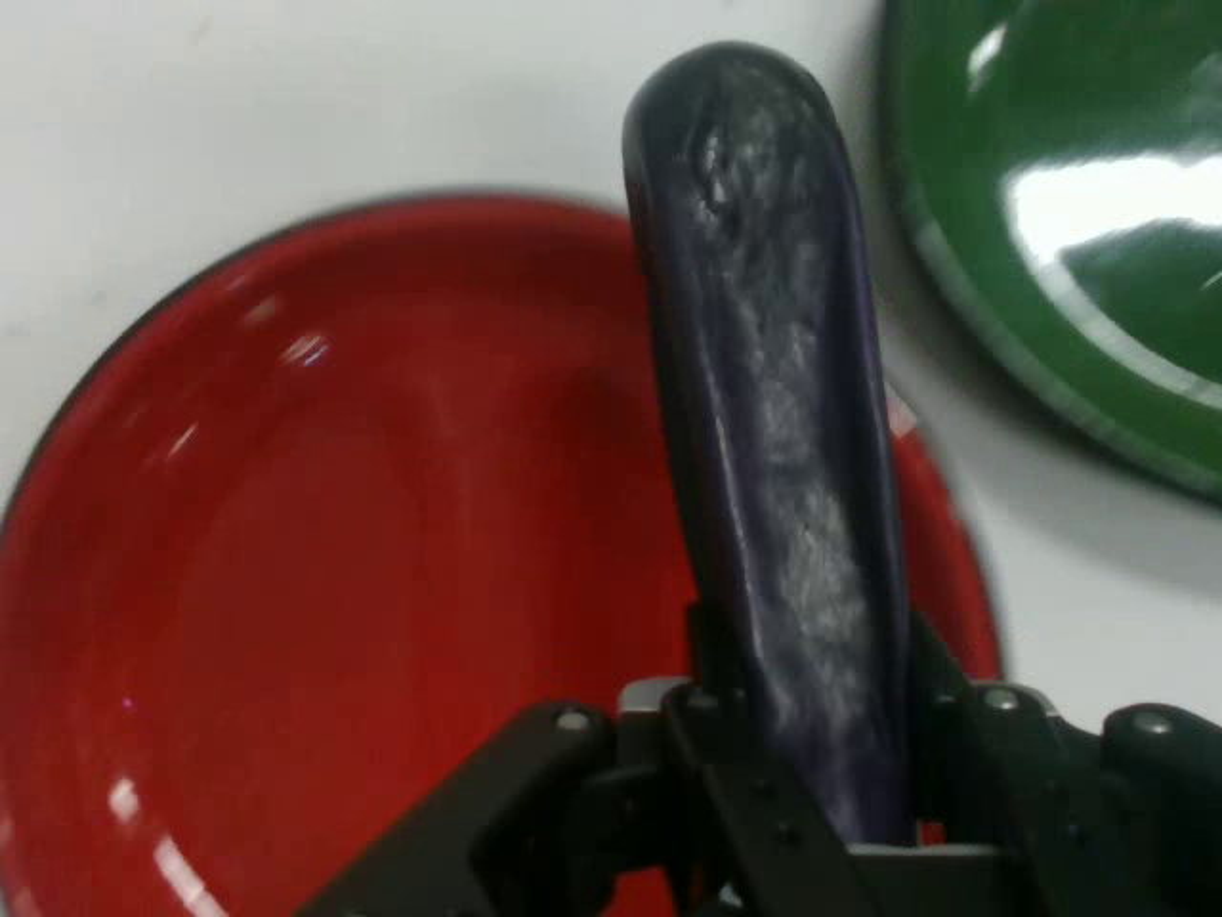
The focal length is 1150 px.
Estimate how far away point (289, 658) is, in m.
0.304
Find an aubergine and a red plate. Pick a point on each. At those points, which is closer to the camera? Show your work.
Aubergine: pixel (774, 438), depth ≈ 16.1 cm
Red plate: pixel (344, 574), depth ≈ 30.6 cm
Compare the depths: 16.1 < 30.6
Closer to the camera: aubergine
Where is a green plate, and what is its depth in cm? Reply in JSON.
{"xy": [1070, 230], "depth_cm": 29.9}
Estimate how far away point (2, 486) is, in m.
0.325
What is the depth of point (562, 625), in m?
0.299
